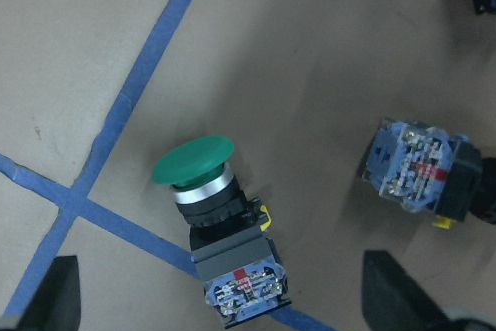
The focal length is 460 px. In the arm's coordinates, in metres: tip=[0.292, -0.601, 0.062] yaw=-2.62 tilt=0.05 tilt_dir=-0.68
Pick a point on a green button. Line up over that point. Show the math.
Green button: pixel (209, 186)
Where the gripper would land: (212, 225)
Error right in the image: about -0.001 m
Error up in the image: about 0.019 m
Image right, in the arm's axes = (cos(yaw), sin(yaw)) = (cos(-2.62), sin(-2.62)) = (-0.867, -0.498)
Image up, in the arm's axes = (-sin(yaw), cos(yaw)) = (0.498, -0.867)
Move = error right * image right + error up * image up = -0.001 * (-0.867, -0.498) + 0.019 * (0.498, -0.867) = (0.010, -0.016) m
Target = tip + move = (0.292, -0.601) + (0.010, -0.016) = (0.302, -0.617) m
Distance to move = sqrt(0.010^2 + (-0.016)^2) = 0.019 m
Lined up already (within 0.02 m)? 0.019 < 0.02, so yes
